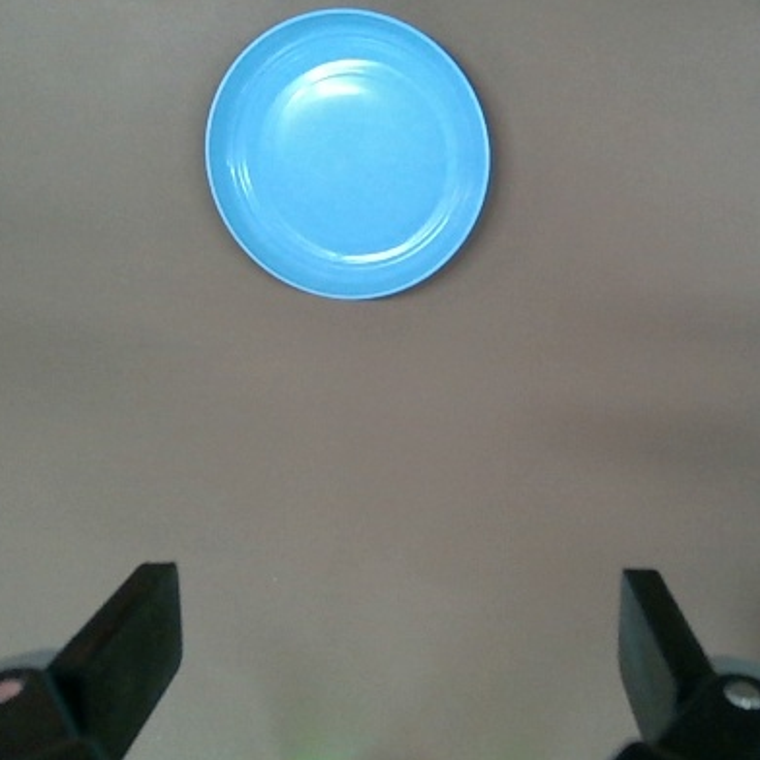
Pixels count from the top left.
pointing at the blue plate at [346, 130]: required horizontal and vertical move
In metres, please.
The alignment correction needed for the blue plate in the tool frame is 0.064 m left and 0.145 m up.

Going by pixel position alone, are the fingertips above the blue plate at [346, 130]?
No.

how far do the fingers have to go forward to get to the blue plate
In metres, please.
The axial distance from the jaws to the blue plate is 0.390 m.

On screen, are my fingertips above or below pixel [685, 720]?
The fingertips appear above pixel [685, 720] in the image.

